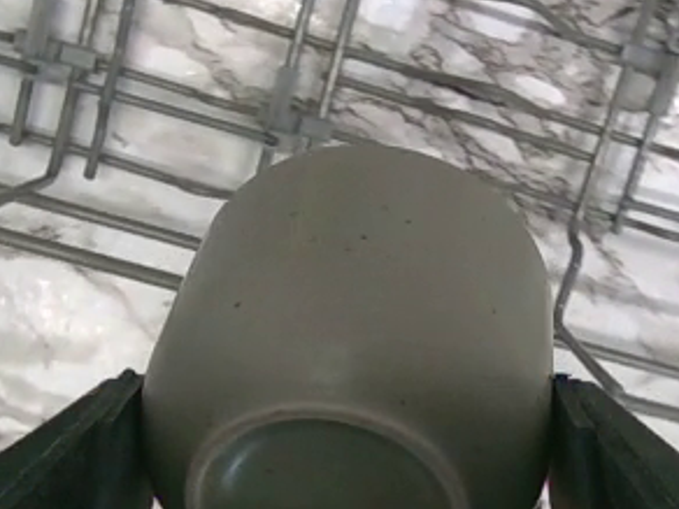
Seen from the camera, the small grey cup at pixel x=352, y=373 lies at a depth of 11 cm.
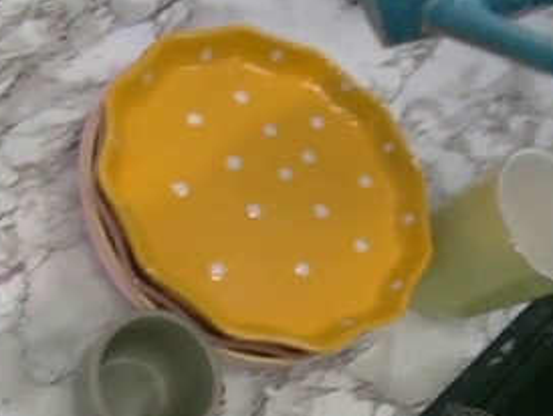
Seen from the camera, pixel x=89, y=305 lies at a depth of 42 cm.
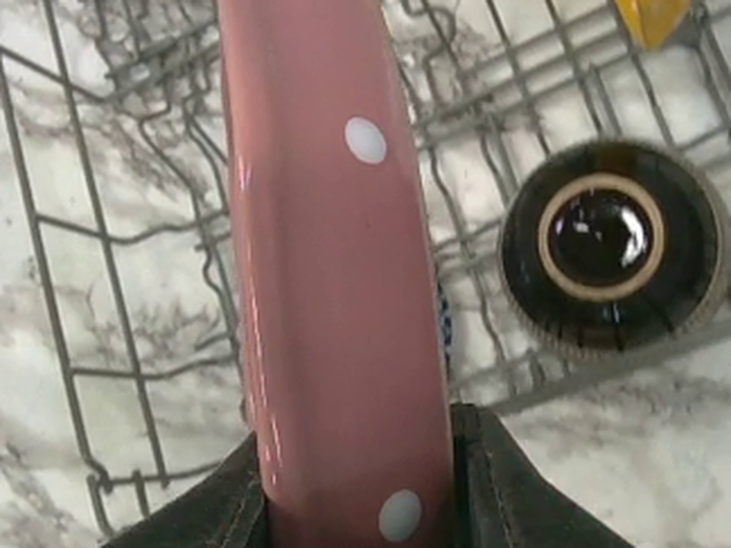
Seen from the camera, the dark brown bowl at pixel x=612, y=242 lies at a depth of 37 cm.
